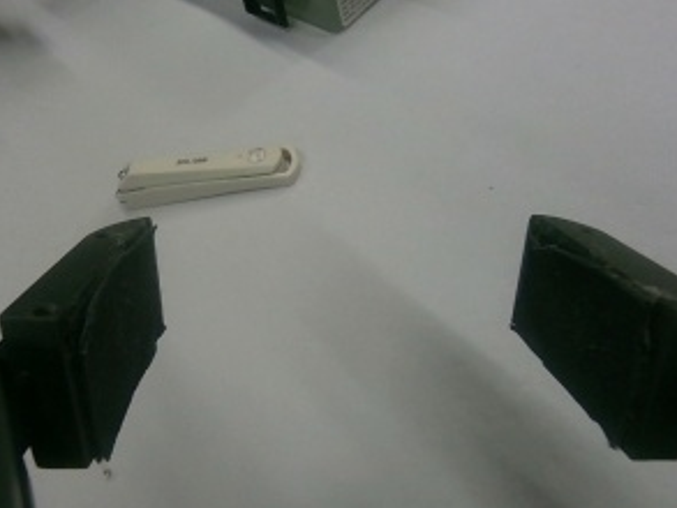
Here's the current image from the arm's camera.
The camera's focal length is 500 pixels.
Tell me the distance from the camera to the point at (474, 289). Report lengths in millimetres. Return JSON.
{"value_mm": 142}
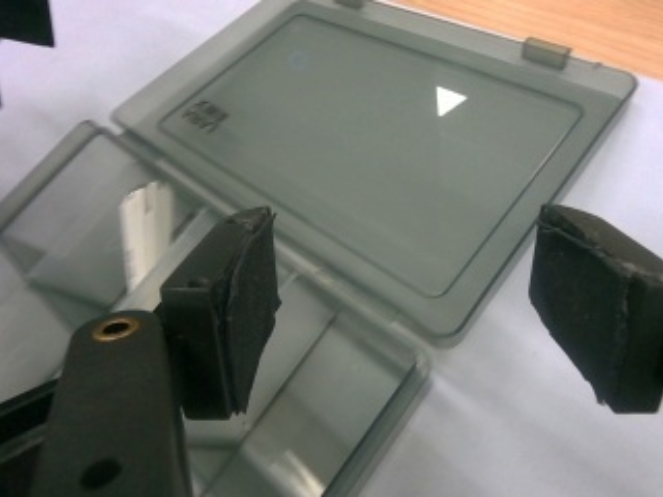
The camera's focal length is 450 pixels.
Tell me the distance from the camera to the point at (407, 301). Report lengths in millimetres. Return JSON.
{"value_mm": 171}
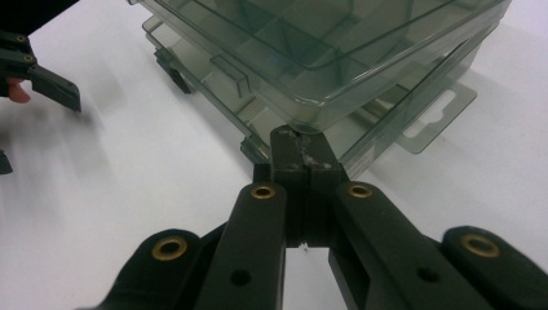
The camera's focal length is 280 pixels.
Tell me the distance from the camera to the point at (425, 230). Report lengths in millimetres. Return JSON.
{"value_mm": 136}
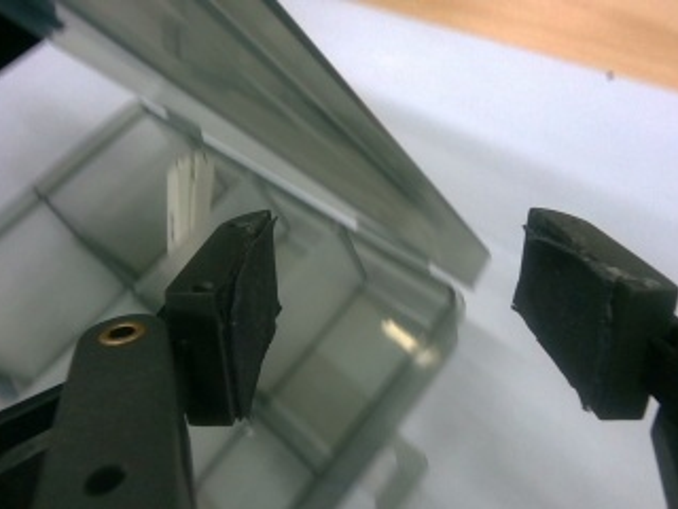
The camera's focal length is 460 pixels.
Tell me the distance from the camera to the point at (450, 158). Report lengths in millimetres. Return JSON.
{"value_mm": 215}
